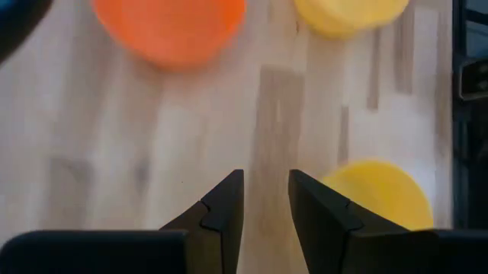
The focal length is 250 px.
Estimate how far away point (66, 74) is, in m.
0.22
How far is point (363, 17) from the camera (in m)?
0.25
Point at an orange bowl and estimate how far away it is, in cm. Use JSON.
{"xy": [177, 31], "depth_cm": 23.0}
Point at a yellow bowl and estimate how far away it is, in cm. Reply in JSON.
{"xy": [371, 182], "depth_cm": 25.1}
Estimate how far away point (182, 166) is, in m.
0.23
